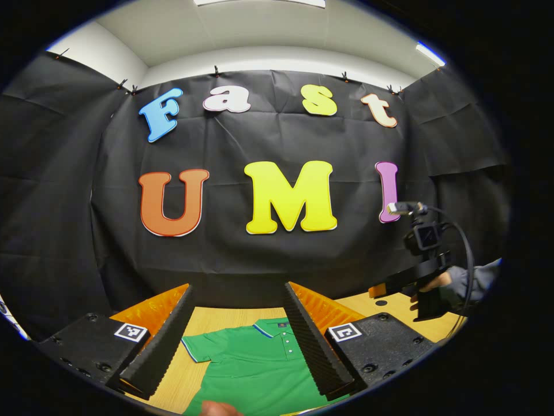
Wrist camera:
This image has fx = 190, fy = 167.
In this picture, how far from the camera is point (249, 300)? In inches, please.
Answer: 24.2
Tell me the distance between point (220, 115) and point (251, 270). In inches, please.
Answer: 31.6
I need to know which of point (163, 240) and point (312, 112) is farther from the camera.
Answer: point (312, 112)
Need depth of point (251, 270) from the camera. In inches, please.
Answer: 24.5
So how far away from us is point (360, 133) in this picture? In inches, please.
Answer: 31.2
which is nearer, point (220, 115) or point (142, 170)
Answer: point (142, 170)
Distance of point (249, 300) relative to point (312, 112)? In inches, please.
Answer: 40.1
